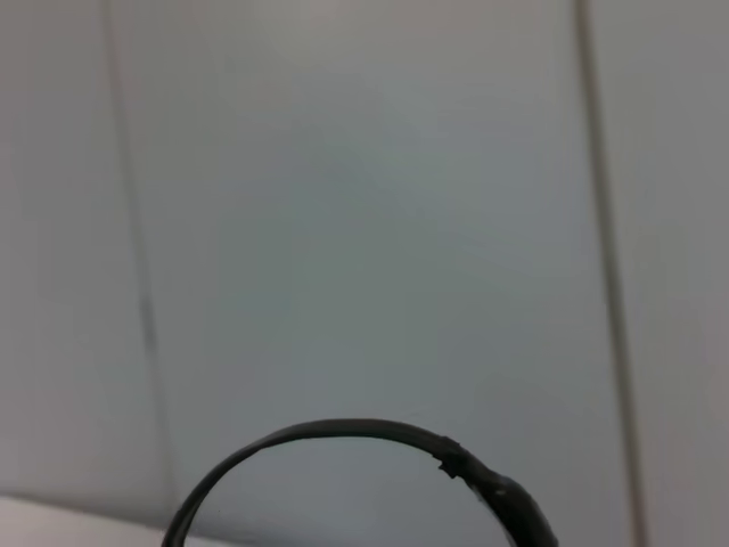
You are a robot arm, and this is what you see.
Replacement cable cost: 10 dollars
Operator: depth of the surface at (x=484, y=282)
Report lengths in inches.
Robot: 17.4
Operator: distance camera the point located at (x=365, y=205)
Report lengths in inches.
Robot: 18.9
Operator: what is distance of the surface at (x=442, y=426) to the camera
Report lengths in inches.
Robot: 18.5
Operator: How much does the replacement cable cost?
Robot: The replacement cable costs 10 dollars.
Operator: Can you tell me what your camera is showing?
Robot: A black, cable-like loop arches up from the bottom of the view in front of a blurry, plain grey surface with darker lines running down it.
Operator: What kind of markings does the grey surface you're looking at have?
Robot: It has thin, darker lines running down it, nearly vertical.
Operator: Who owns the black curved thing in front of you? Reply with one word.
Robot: Unknown
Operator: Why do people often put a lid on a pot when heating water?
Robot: A lid keeps the heat in, so the water boils sooner.
